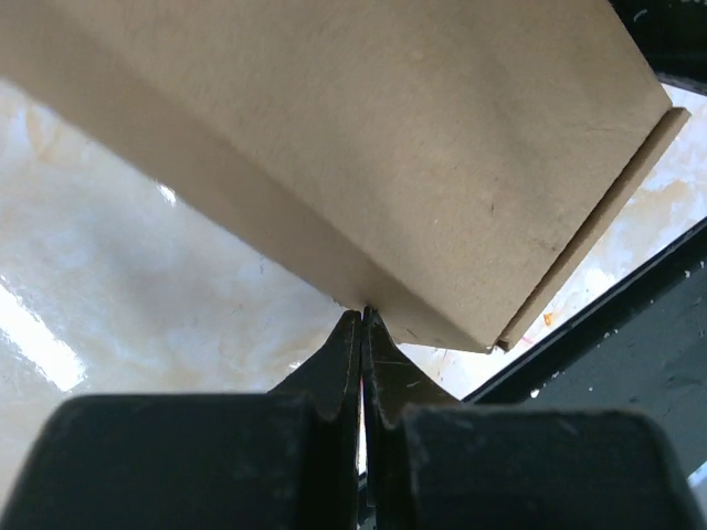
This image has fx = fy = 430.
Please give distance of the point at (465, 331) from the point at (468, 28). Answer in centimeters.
7.4cm

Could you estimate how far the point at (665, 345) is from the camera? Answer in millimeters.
221mm

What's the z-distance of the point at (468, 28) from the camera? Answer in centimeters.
9.6cm

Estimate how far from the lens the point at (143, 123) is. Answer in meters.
0.100m

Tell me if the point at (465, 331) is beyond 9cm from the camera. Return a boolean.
True

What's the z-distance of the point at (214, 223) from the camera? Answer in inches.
5.6in

